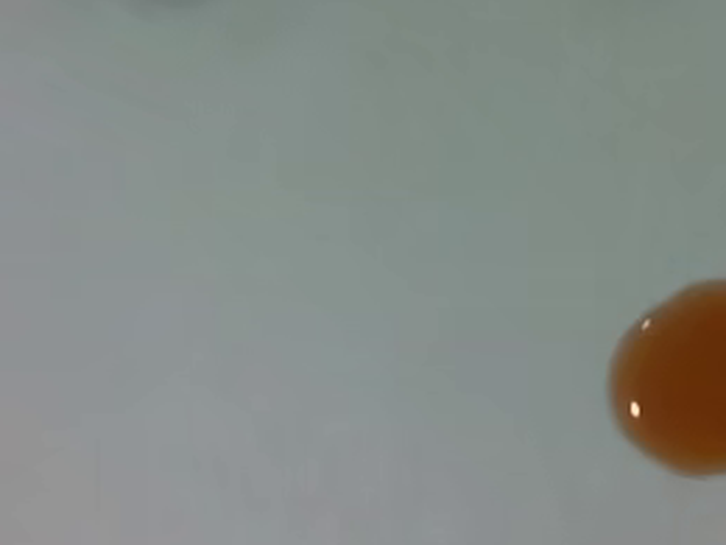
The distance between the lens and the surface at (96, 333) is 11.4 in.
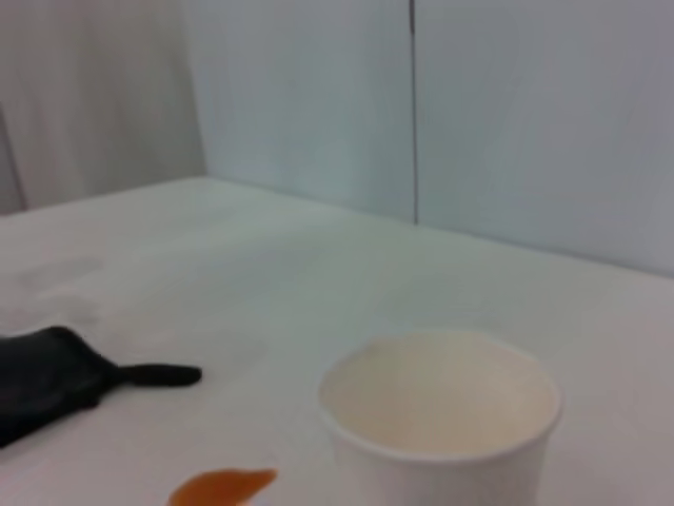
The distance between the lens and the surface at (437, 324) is 17.0 in.
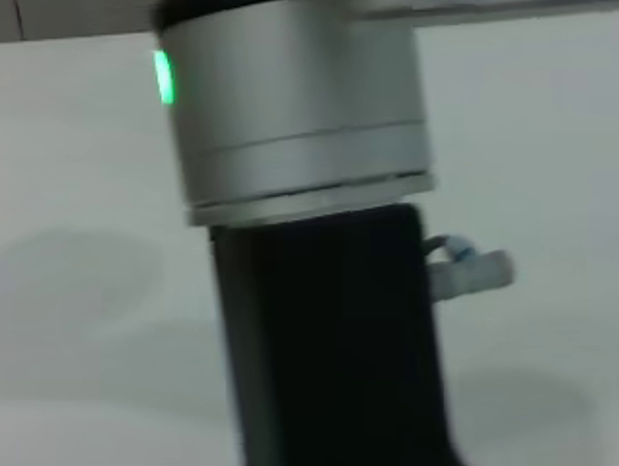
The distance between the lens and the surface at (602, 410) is 18.3 in.
